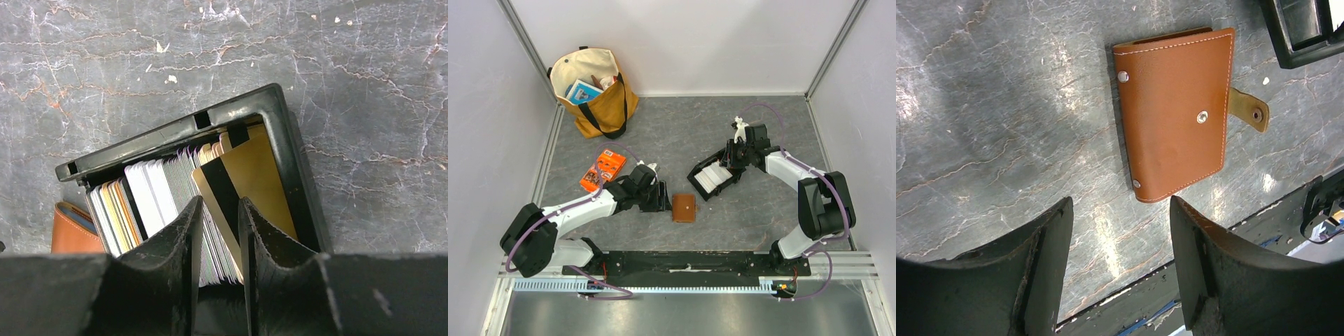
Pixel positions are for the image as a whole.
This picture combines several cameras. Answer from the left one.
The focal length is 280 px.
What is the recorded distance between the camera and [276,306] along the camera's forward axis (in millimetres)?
58

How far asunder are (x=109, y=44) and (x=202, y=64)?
88 mm

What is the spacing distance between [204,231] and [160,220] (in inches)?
1.28

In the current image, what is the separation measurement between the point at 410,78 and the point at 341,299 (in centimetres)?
16.4

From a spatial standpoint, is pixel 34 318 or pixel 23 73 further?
pixel 23 73

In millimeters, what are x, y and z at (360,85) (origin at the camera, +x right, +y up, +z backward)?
(80, 48, -163)

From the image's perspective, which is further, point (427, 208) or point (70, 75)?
point (70, 75)

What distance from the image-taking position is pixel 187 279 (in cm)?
8.1

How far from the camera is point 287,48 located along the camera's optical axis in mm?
175

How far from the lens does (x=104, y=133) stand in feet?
0.818

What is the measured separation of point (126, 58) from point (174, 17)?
52 mm

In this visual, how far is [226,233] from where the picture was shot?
0.501ft

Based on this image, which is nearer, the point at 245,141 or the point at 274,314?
the point at 274,314

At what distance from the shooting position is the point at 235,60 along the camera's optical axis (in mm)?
189

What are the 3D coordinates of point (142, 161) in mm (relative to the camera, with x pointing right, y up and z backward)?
(-53, 4, -181)

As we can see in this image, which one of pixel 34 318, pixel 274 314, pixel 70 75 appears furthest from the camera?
pixel 70 75

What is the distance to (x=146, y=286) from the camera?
0.047 metres

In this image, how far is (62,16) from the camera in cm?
24.2

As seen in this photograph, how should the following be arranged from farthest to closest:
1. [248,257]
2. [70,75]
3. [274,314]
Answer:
1. [70,75]
2. [248,257]
3. [274,314]

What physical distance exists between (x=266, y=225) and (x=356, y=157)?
100 mm

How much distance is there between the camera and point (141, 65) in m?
0.220

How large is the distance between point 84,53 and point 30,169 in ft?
0.487

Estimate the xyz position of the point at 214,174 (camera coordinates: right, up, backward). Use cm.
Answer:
(-0.5, -0.3, -14.6)
